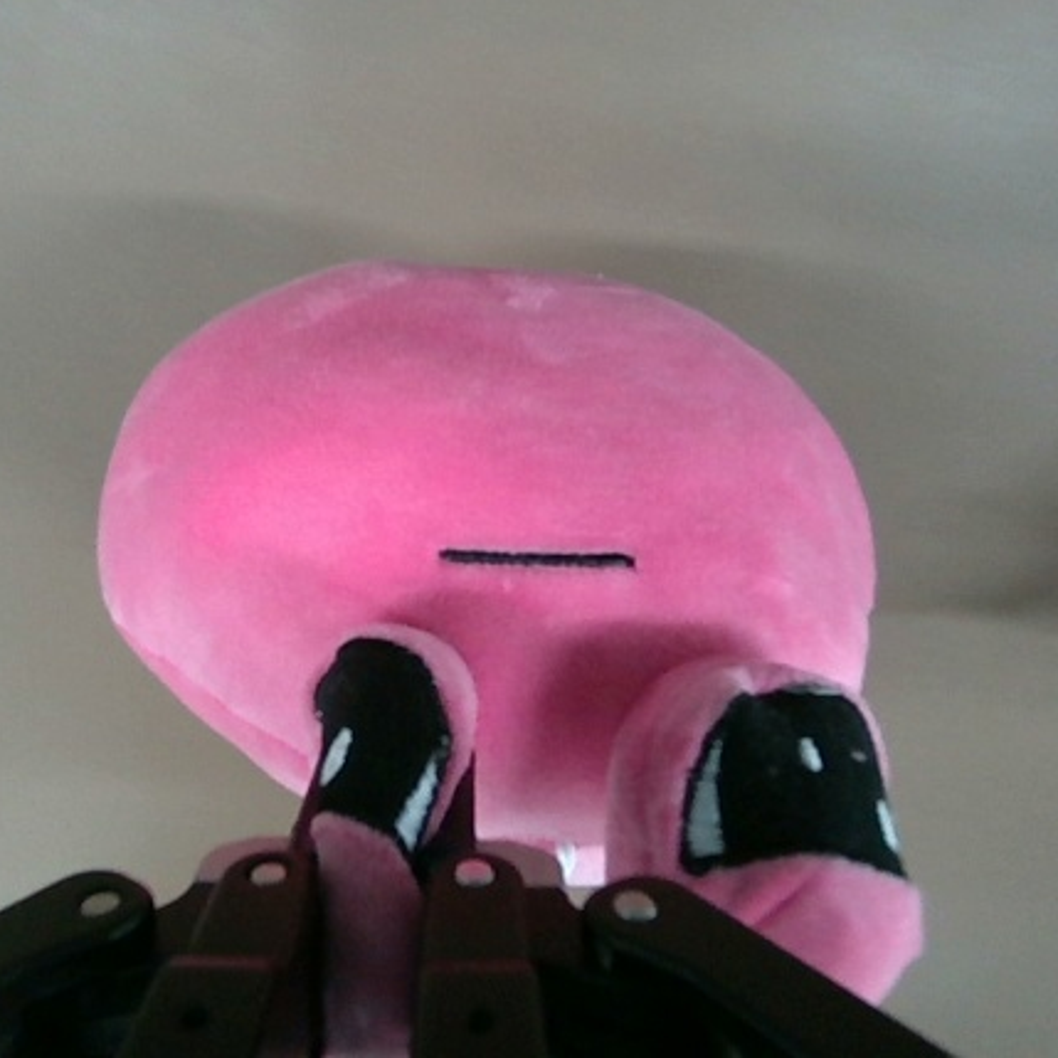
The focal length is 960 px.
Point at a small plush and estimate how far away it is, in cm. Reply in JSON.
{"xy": [526, 526], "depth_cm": 18.6}
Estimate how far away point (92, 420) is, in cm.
43.3
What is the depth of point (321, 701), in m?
0.160
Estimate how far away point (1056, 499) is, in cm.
45.3
